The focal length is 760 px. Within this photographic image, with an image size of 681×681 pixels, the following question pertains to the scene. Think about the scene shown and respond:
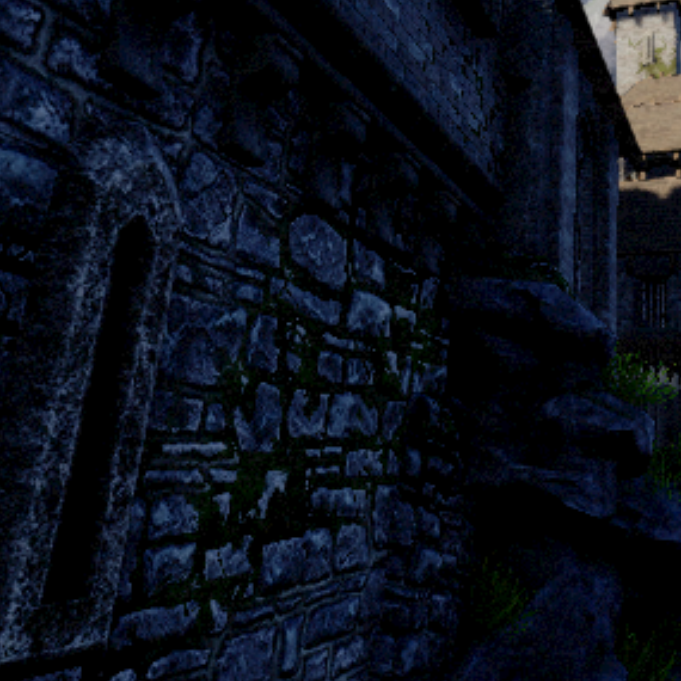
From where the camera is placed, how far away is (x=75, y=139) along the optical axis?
427 cm

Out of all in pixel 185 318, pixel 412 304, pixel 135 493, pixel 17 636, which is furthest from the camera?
pixel 412 304

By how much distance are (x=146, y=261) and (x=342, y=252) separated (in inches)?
91.4

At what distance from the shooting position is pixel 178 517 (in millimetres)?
5022

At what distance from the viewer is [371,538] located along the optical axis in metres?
7.06

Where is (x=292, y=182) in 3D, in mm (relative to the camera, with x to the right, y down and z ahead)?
(-333, -1234, 5944)

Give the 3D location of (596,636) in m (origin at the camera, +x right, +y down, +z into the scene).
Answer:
(3.17, 3.59, 9.42)

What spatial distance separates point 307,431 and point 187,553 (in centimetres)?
139

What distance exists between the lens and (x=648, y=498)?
10.8 meters

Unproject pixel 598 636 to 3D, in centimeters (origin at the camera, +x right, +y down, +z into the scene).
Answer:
(321, 360, 945)

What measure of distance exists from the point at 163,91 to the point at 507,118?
546 cm

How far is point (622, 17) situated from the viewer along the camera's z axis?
118 ft

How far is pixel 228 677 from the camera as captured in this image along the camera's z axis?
17.9 feet

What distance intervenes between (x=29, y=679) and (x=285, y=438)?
220 cm

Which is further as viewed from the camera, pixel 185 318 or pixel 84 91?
pixel 185 318

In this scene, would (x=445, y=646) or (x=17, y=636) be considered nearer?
(x=17, y=636)

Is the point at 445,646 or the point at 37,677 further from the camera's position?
the point at 445,646

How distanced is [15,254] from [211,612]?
2.59 m

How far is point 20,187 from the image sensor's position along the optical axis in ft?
13.2

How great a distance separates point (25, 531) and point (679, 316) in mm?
20454

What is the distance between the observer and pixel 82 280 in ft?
13.7

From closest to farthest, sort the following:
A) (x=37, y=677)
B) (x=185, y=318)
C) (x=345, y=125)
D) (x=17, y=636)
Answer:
(x=17, y=636) → (x=37, y=677) → (x=185, y=318) → (x=345, y=125)

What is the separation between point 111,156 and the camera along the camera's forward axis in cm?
435
